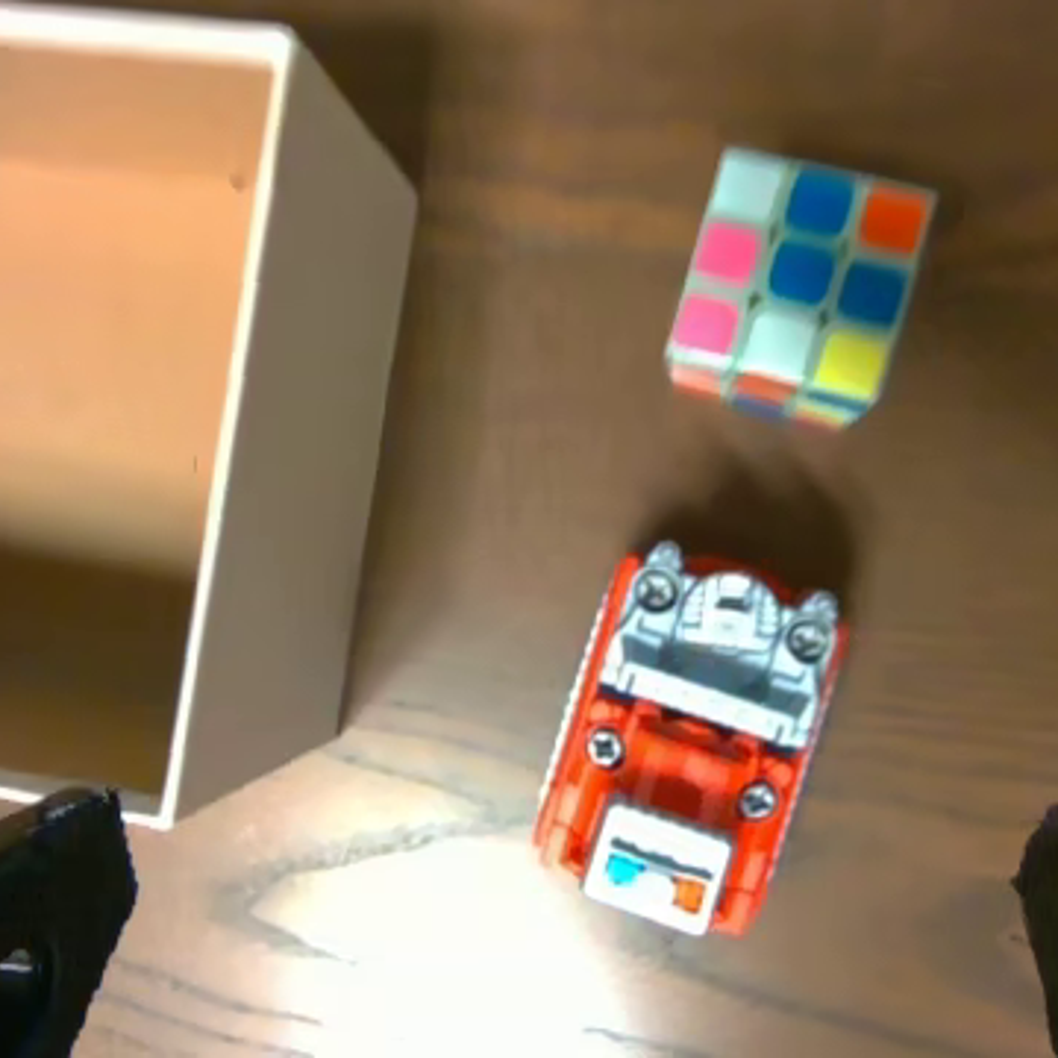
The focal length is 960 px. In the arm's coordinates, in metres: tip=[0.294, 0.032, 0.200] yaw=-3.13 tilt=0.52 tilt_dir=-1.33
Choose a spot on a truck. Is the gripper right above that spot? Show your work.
Truck: at (697, 733)
Spot straight below the gripper: (639, 710)
Gap right in the picture ≈ 0.015 m
Gap up in the picture ≈ -0.005 m
Picture right, in the arm's axes = (cos(yaw), sin(yaw)) = (cos(-3.13), sin(-3.13)) = (-1.000, -0.012)
Picture up, in the arm's axes = (-sin(yaw), cos(yaw)) = (0.012, -1.000)
Move = gap right · picture right + gap up · picture up = 0.015 · (-1.000, -0.012) + (-0.005) · (0.012, -1.000) = (-0.015, 0.005) m
New position = tip + move = (0.294, 0.032) + (-0.015, 0.005) = (0.279, 0.037) m
Length of the move = √((-0.015)² + 0.005²) = 0.016 m
Lined up (within 0.02 m)? 0.016 < 0.02, so yes
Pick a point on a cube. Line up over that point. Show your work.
Cube: at (800, 286)
Spot straight below the gripper: (639, 710)
Gap right in the picture ≈ 0.041 m
Gap up in the picture ≈ 0.108 m
Picture right, in the arm's axes = (cos(yaw), sin(yaw)) = (cos(-3.13), sin(-3.13)) = (-1.000, -0.012)
Picture up, in the arm's axes = (-sin(yaw), cos(yaw)) = (0.012, -1.000)
Move = gap right · picture right + gap up · picture up = 0.041 · (-1.000, -0.012) + 0.108 · (0.012, -1.000) = (-0.040, -0.108) m
New position = tip + move = (0.294, 0.032) + (-0.040, -0.108) = (0.254, -0.076) m
Length of the move = √((-0.040)² + (-0.108)²) = 0.115 m
Lined up to begin with (within 0.02 m)? 0.115 ≥ 0.02, so no
